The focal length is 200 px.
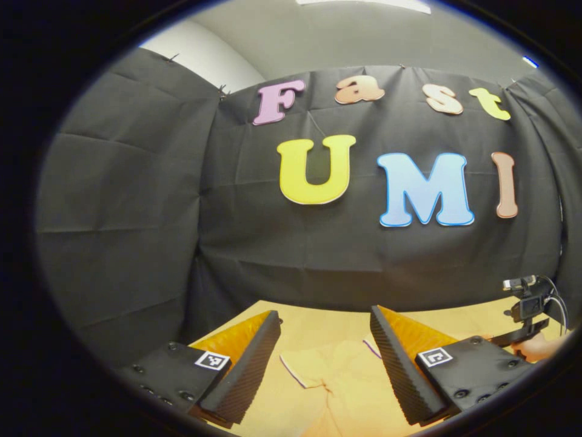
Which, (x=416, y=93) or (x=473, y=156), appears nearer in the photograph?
(x=473, y=156)

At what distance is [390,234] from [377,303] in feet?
1.04

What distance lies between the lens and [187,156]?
1041 millimetres

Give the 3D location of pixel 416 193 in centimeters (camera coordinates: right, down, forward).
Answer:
(46.0, -10.9, 60.7)

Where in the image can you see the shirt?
[335,376]

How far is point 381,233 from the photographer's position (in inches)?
26.07

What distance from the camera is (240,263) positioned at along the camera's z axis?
2.926 feet

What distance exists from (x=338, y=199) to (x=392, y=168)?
26.2 centimetres

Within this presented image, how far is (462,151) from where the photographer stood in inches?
21.27

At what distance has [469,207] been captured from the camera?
0.51 metres

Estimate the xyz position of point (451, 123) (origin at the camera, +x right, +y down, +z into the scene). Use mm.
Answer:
(718, -524, 562)

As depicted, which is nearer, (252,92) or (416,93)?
(416,93)

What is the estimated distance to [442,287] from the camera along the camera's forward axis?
1.748ft

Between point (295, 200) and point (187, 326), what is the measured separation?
1.01m

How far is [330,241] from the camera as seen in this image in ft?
2.43

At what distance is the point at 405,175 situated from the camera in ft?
2.07

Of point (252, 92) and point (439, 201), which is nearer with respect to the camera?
point (439, 201)

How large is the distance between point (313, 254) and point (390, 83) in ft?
3.69
